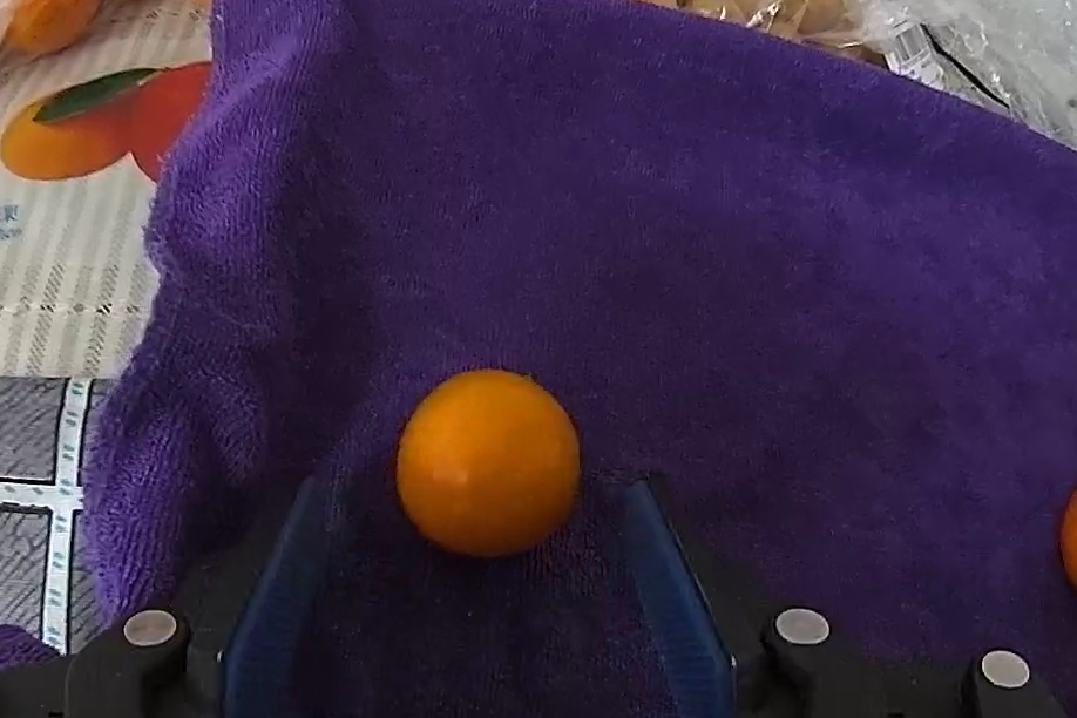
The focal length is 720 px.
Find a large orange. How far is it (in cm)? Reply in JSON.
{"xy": [489, 451], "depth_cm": 12.1}
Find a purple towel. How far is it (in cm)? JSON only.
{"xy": [790, 280], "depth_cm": 18.3}
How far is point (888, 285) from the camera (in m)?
0.188
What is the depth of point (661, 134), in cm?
19.5
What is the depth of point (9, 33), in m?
0.188
